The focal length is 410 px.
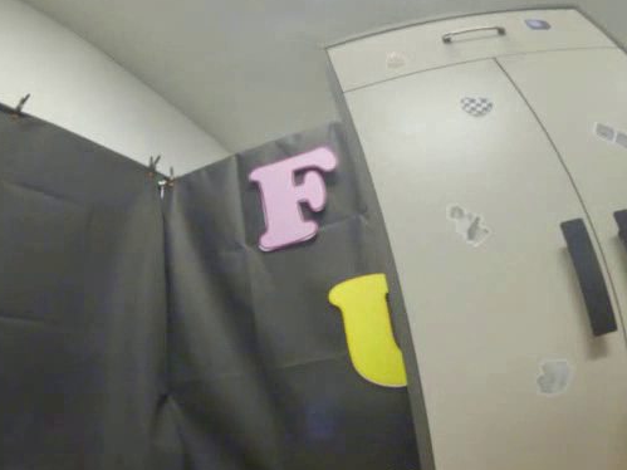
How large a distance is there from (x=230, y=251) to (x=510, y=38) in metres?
0.952

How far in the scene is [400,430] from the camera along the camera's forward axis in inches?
32.38

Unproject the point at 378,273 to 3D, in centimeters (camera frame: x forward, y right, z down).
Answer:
(100.8, 16.6, 10.8)

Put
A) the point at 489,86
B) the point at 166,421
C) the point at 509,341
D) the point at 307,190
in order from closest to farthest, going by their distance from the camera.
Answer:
the point at 509,341 → the point at 489,86 → the point at 166,421 → the point at 307,190

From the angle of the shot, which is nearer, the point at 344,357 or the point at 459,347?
the point at 459,347

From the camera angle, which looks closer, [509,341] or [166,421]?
[509,341]

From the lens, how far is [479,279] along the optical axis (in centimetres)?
39.8

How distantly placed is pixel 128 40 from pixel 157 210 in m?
1.420

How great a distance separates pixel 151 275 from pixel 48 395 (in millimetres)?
534

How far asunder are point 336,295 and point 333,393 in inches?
11.07

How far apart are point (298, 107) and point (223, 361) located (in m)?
2.065

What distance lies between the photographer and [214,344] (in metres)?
1.032

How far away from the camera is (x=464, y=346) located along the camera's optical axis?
14.96 inches

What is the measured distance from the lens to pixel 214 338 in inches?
40.89

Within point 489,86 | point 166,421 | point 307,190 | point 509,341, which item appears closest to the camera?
point 509,341

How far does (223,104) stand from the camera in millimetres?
2491

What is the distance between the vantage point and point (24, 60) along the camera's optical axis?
4.132ft

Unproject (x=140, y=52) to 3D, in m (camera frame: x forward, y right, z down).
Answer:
(1.981, -0.969, -1.263)

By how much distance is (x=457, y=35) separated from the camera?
0.550 metres

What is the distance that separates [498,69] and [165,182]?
117.2 cm

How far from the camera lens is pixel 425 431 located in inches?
14.38

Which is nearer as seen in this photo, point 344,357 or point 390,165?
point 390,165

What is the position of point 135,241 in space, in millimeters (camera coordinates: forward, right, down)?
(1141, -539, 7)
